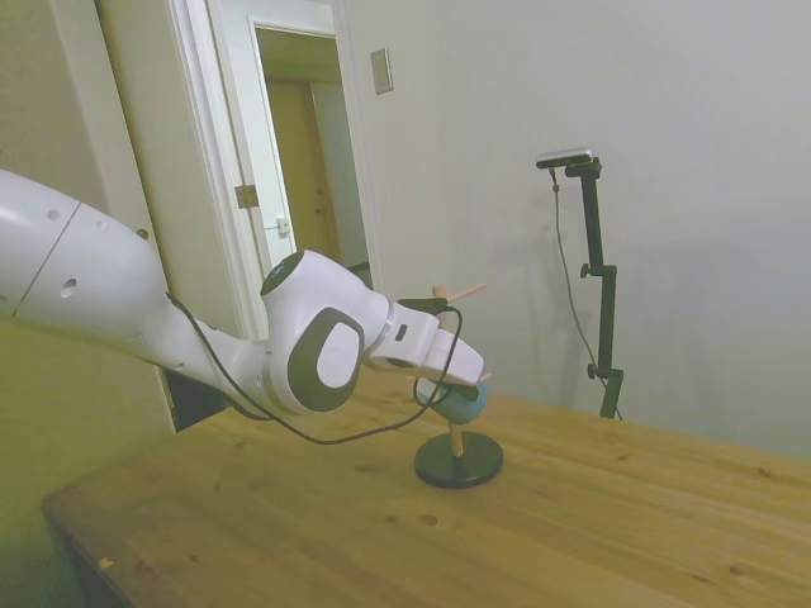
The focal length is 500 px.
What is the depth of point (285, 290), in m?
0.528
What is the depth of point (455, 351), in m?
0.581
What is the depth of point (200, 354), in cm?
54.5
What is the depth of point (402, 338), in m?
0.581
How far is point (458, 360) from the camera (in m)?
0.581
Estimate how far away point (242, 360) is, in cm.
58.0
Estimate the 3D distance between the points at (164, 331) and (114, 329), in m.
0.091
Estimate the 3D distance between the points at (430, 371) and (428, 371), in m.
0.003
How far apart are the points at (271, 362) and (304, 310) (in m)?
0.064
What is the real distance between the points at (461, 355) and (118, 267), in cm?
36.1
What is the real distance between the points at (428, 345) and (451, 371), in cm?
4.2
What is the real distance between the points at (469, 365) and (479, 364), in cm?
1.6
